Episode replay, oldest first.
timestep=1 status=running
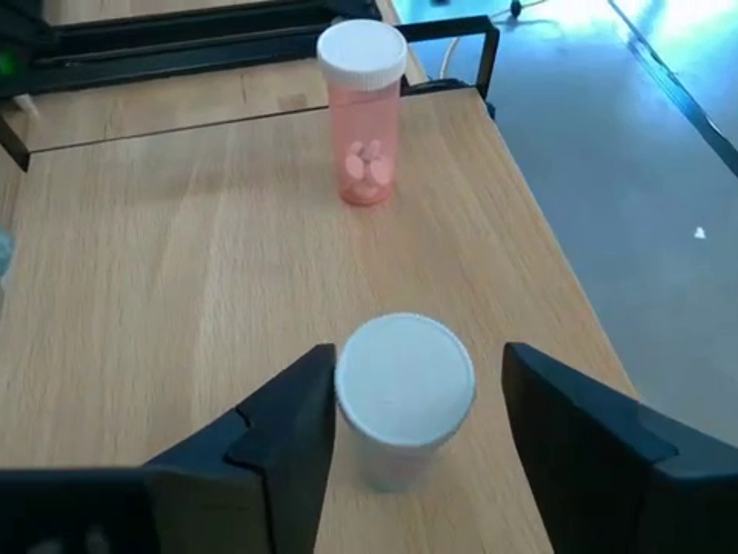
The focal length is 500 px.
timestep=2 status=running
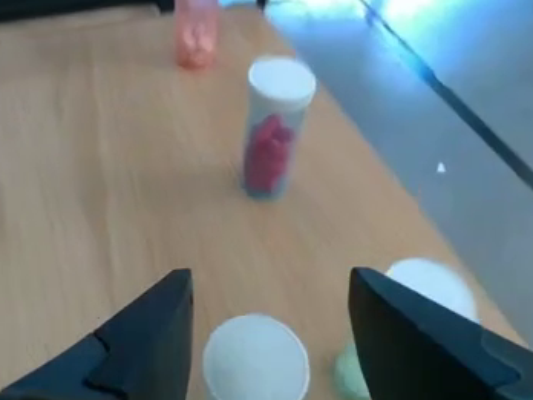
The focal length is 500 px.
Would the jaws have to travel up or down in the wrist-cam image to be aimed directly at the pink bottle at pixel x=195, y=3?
up
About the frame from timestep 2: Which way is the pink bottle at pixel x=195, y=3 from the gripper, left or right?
left
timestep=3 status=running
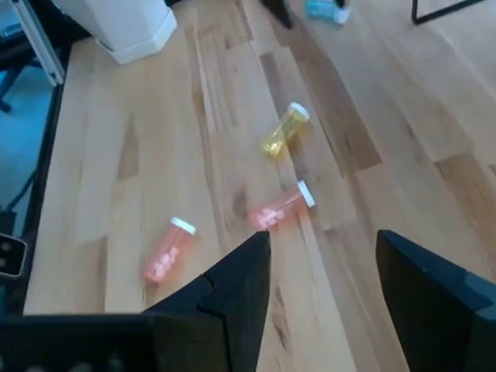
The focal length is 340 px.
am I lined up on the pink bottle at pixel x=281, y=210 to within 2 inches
no
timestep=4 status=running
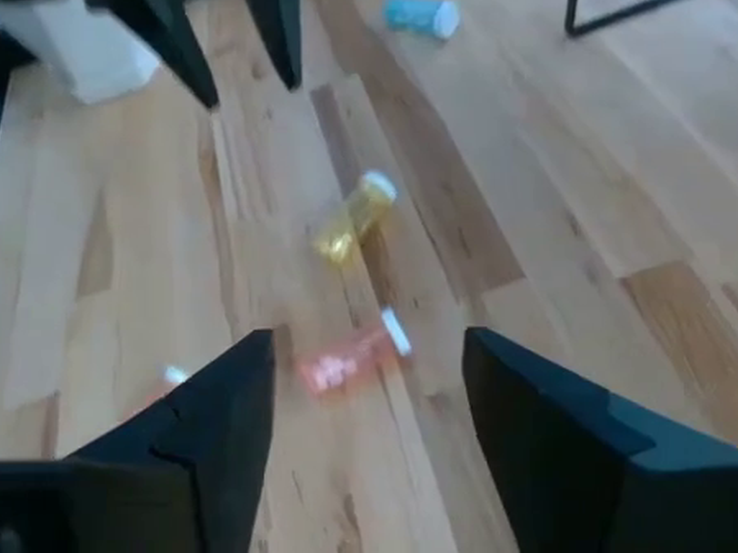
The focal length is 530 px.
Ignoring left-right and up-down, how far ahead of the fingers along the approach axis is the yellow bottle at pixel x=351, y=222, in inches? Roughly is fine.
10 inches
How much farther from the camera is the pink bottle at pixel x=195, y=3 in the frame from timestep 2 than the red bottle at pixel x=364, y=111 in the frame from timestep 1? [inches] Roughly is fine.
4 inches
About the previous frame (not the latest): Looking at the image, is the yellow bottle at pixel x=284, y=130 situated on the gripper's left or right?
left
